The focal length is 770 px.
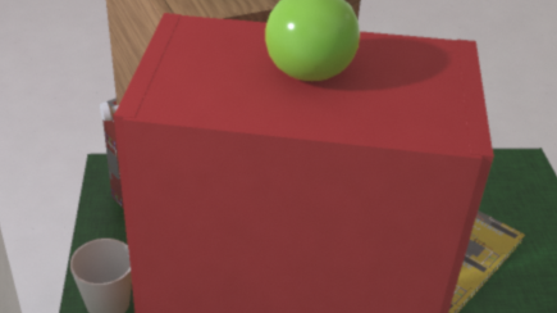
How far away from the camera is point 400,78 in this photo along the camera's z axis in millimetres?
642

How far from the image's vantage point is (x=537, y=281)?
1233mm

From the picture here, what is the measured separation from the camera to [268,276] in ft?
2.20

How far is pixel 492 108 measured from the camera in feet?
8.93

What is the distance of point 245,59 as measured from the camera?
2.152 feet

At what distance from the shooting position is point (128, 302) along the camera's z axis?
113.8cm

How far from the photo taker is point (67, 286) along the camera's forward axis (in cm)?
117.2
